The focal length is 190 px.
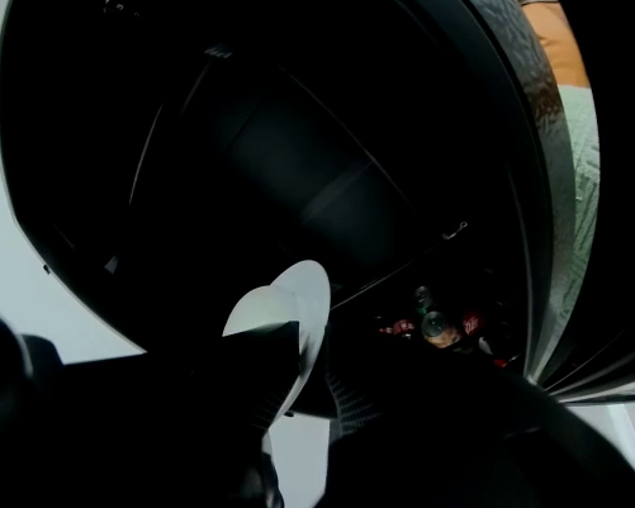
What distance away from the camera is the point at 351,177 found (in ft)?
1.009

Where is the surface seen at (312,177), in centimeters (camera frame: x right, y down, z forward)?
(-0.9, -13.2, 31.4)

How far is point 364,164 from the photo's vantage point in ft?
0.959

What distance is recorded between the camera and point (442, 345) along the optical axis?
12.25 inches

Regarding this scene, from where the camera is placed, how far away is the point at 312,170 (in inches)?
12.06

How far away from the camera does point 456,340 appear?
0.305m

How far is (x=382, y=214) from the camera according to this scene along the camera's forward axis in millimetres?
340

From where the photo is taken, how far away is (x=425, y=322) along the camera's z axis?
334 mm

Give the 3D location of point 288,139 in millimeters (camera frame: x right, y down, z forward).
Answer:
(-48, -187, 278)

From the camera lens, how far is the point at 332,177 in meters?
0.312

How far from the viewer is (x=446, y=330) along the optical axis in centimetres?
30.4
